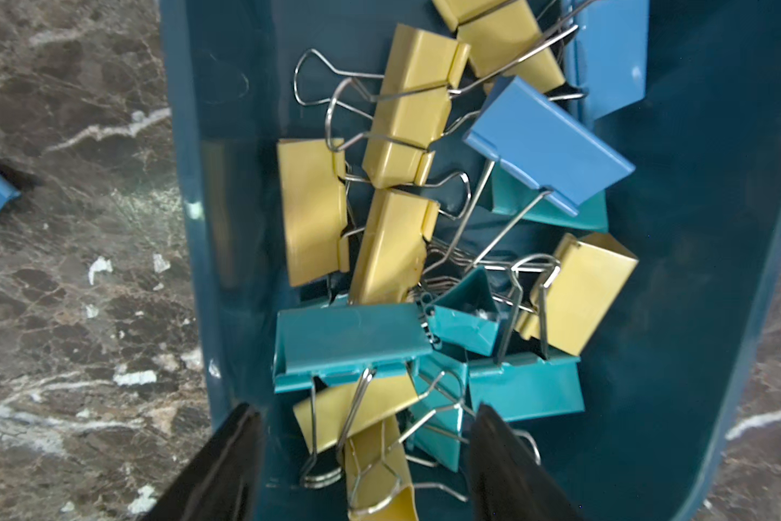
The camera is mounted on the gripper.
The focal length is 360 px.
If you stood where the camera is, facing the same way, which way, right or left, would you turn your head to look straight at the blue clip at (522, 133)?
right
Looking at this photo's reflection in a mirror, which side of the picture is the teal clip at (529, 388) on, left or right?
left
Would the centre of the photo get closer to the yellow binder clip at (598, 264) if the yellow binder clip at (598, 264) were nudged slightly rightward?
no
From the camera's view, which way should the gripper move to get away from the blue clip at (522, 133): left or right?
left
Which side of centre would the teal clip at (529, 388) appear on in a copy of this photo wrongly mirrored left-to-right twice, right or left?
right
